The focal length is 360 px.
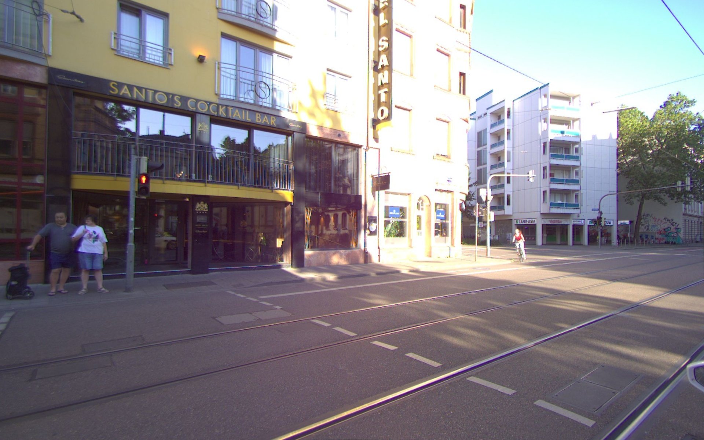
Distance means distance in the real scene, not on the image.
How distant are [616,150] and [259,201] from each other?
55709mm

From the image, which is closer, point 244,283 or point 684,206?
point 244,283

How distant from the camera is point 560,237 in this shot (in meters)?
49.8

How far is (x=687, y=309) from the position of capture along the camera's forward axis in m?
6.85

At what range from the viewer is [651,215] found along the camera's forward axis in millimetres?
55074

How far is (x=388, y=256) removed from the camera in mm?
16679

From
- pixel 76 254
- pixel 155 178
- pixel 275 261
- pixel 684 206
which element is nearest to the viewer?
pixel 76 254

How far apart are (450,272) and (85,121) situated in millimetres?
11889

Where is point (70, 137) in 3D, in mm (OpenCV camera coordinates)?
(-7647, -2197, 9699)

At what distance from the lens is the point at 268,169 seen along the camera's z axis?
13321 mm

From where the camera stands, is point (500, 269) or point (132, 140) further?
point (500, 269)

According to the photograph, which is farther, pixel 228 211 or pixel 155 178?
pixel 228 211

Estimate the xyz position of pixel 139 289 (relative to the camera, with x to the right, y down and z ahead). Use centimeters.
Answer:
(-525, 156, 879)

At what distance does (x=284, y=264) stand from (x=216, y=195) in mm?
3365

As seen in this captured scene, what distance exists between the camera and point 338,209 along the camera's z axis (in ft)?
55.1

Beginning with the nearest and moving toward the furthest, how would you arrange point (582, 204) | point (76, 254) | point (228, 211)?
1. point (76, 254)
2. point (228, 211)
3. point (582, 204)

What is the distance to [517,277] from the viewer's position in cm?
1128

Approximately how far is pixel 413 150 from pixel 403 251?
478 centimetres

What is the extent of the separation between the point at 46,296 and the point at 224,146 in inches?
228

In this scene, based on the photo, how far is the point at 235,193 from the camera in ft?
38.2

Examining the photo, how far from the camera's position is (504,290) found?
8820 mm

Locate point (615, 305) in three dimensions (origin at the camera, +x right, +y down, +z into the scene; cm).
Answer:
(517, 158, 714)

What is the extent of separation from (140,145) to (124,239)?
135 inches
